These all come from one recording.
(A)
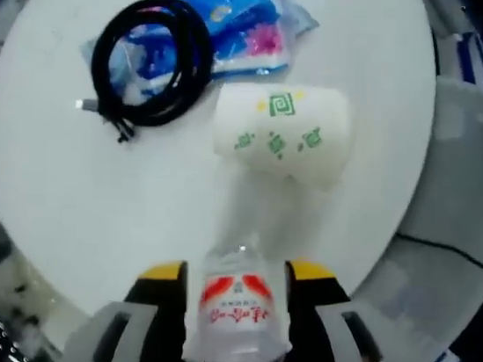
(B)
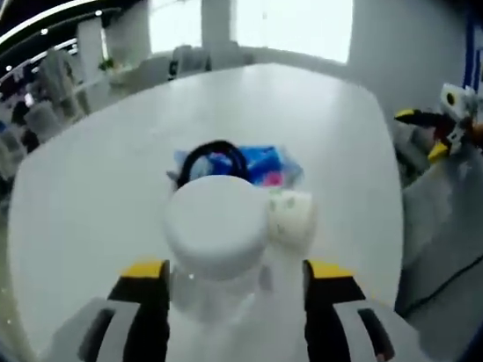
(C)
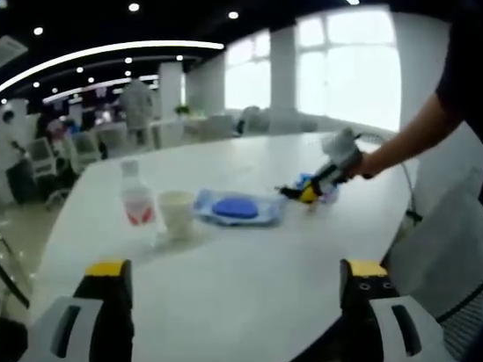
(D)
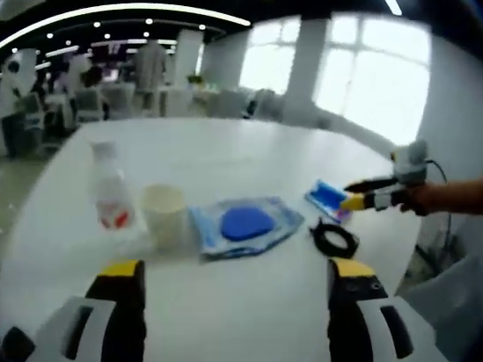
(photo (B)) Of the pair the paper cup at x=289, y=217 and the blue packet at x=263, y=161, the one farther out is the blue packet.
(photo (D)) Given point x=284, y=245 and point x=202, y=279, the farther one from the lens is point x=284, y=245.
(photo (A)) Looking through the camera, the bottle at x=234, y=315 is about 3.2in away.
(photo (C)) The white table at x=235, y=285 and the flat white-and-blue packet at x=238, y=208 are 8.4in apart.
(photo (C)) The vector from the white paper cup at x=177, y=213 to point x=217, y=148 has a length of 31.4in.
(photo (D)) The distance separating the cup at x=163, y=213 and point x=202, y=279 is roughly 4.3in.
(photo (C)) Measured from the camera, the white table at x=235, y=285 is 10.0in away.
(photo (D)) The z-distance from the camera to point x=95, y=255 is 8.2in.
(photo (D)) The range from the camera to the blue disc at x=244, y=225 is 13.1in.
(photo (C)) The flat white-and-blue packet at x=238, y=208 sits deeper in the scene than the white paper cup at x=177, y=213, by 4.8in.
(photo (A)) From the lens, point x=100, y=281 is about 7.7in away.
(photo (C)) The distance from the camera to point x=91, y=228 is 13.5in.
